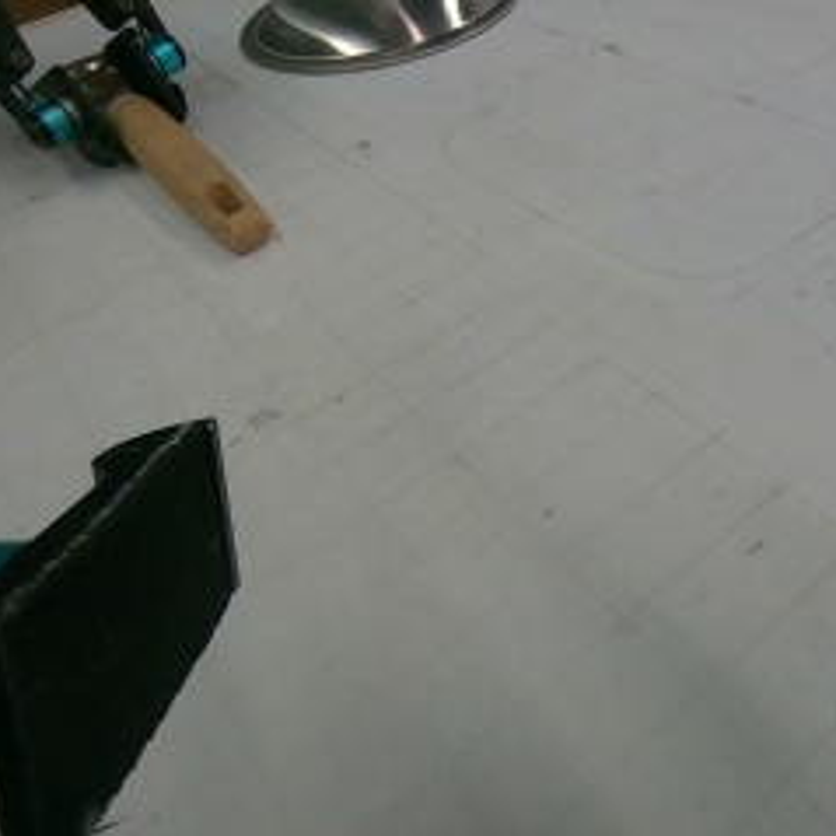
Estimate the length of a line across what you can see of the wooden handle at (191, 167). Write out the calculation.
Actual size ~ 2.0 cm
Edges: (167, 192), (207, 152)
Apparent size = sqrt((207 - 167)**2 + (192 - 152)**2) = 57 px
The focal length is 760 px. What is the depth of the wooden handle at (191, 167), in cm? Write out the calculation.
Depth = focal length * actual size / apparent size = 760 * 2.0 / 57 = 26.7 cm
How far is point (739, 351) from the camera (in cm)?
19.6
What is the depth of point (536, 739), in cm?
13.7
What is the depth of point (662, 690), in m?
0.14
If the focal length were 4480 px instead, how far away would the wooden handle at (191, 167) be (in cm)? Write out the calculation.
Depth = focal length * actual size / apparent size = 4480 * 2.0 / 57 = 157.2 cm
